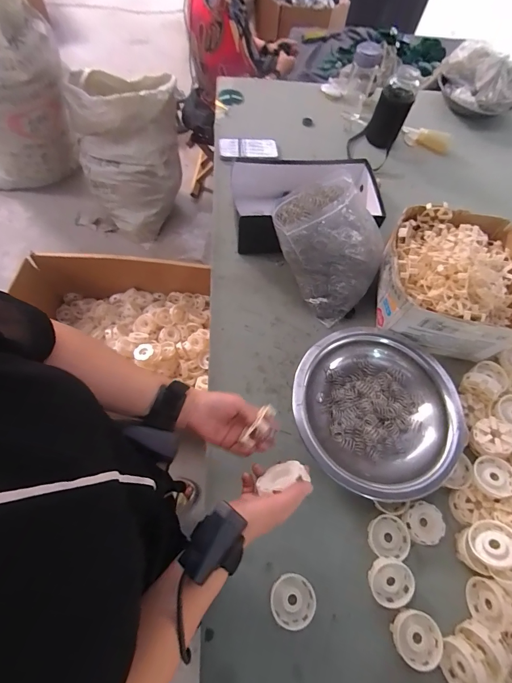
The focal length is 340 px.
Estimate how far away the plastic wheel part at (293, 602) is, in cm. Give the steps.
Edges: (293, 573), (293, 631)
True size ≈ 9.2 cm
Size in pixels = 631 - 573 = 58 px
Depth = focal length * true size / size in pixels = 340 * 9.2 / 58 = 53.9 cm
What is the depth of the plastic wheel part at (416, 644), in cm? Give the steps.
Edges: (416, 610), (416, 671)
True size ≈ 9.3 cm
Size in pixels = 671 - 610 = 61 px
Depth = focal length * true size / size in pixels = 340 * 9.3 / 61 = 51.8 cm
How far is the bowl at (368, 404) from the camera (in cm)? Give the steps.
Edges: (293, 414), (463, 414)
True size ≈ 32.2 cm
Size in pixels = 463 - 293 = 170 px
Depth = focal length * true size / size in pixels = 340 * 32.2 / 170 = 64.4 cm
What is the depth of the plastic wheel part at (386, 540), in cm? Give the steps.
Edges: (387, 514), (387, 557)
True size ≈ 7.3 cm
Size in pixels = 557 - 514 = 43 px
Depth = focal length * true size / size in pixels = 340 * 7.3 / 43 = 57.7 cm
